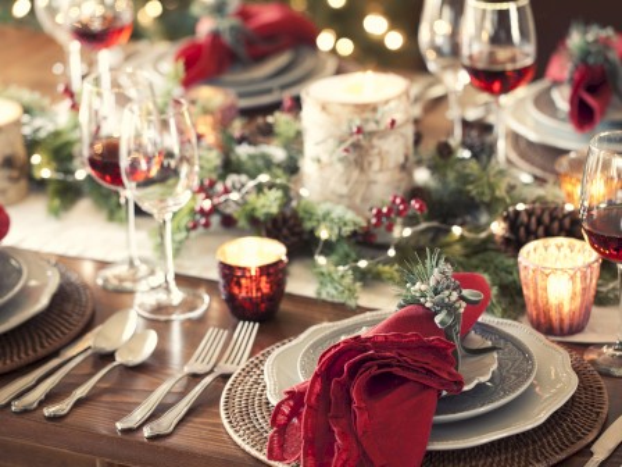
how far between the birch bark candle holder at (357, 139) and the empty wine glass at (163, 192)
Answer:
About 0.22 meters apart.
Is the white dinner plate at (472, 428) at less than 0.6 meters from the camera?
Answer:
no
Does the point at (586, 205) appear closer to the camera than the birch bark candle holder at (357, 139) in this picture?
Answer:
yes
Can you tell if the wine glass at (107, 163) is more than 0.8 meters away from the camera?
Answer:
yes
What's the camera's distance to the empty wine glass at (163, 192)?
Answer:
The empty wine glass at (163, 192) sits about 1.71 meters away.
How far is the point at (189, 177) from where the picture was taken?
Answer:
I'd say 1.71 meters.
